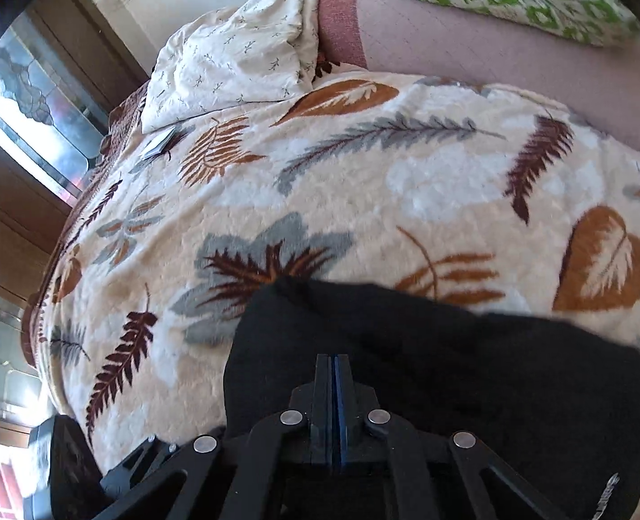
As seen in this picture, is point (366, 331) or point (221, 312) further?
point (221, 312)

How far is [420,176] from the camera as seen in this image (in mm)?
233

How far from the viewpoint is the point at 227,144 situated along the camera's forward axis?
0.347 metres

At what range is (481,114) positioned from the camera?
0.261 meters

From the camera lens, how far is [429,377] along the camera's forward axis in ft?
0.421

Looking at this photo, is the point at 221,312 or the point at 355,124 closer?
the point at 221,312

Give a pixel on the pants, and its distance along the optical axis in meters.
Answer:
(465, 384), 0.121 meters

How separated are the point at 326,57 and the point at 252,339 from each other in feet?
1.516

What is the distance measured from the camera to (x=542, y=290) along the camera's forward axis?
153mm

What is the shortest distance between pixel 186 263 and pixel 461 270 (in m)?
0.252

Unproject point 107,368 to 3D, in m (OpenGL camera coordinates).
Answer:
(-0.239, -0.112, -0.221)

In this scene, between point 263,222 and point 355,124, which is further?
point 355,124

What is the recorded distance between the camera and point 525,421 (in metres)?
0.099

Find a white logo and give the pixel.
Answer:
(602, 503)

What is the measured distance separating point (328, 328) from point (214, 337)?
0.347ft

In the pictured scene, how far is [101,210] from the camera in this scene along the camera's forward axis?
1.320ft

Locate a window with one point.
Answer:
(31,116)

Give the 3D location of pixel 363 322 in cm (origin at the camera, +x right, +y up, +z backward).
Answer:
(2.5, -3.5, -15.1)

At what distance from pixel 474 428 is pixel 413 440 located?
0.084 m

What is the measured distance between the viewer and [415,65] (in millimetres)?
334
